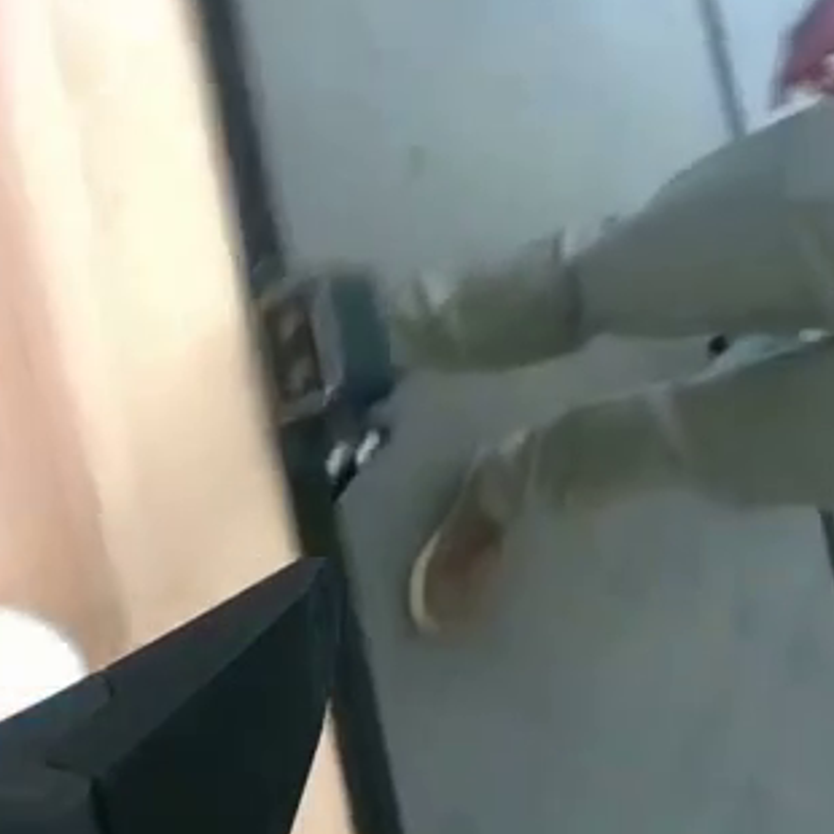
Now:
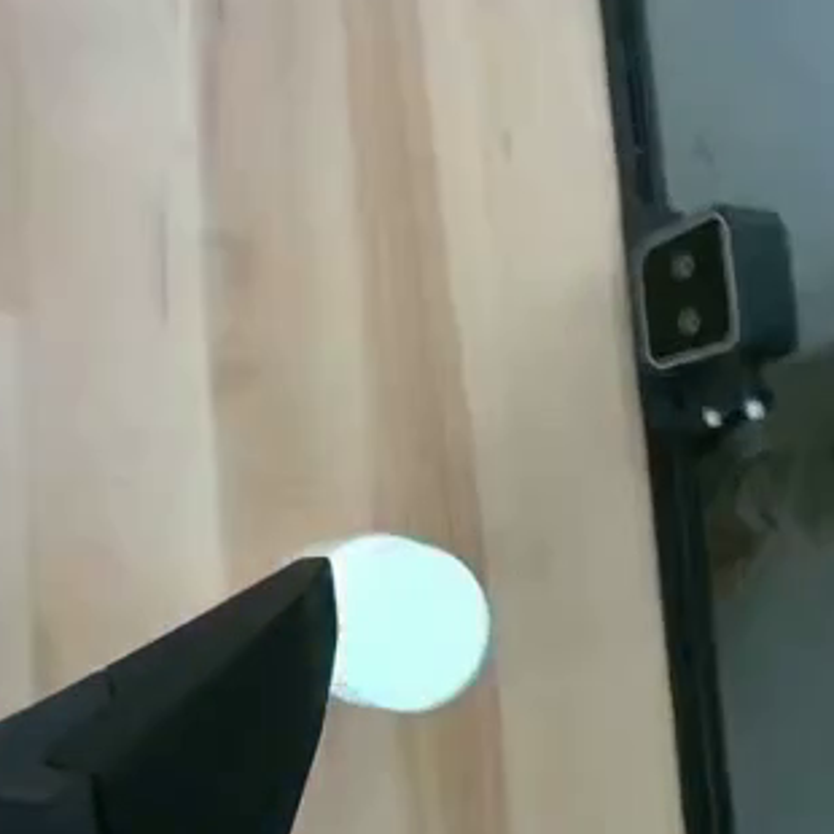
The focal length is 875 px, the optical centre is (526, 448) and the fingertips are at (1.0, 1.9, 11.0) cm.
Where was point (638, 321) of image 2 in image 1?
[267, 369]
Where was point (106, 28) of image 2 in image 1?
out of view
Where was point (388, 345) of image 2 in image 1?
out of view
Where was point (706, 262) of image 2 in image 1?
[304, 325]
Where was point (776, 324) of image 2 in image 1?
[374, 372]
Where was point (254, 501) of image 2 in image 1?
out of view
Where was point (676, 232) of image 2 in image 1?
[283, 293]
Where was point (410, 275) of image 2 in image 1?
[14, 354]
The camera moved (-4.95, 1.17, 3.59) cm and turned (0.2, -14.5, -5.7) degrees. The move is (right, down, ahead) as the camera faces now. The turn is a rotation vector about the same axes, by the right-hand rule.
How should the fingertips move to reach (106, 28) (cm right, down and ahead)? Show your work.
Same point in image 1: out of view, so can't triangulate
Depth ≈ 24.0 cm
Right of the camera ≈ -11.7 cm
Down from the camera ≈ -11.7 cm
From the fingertips = (right, down, depth) - fingertips = (-11.7, -11.7, 24.0) - (1.0, 1.9, 11.0) = (-12.7, -13.6, 13.0) cm
Between the fingers? no
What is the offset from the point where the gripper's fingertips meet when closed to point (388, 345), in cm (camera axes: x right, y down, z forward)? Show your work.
Same point in image 1: out of view, so can't triangulate
Depth ≈ 26.7 cm
Right of the camera = (x - centre x) * depth / focal length = (388 - 526) * 26.7 / 875 = -4.2 cm
Down from the camera = (y - centre y) * depth / focal length = (345 - 448) * 26.7 / 875 = -3.1 cm
From the fingertips = (right, down, depth) - fingertips = (-4.2, -3.1, 26.7) - (1.0, 1.9, 11.0) = (-5.2, -5.0, 15.7) cm
Between the fingers? no
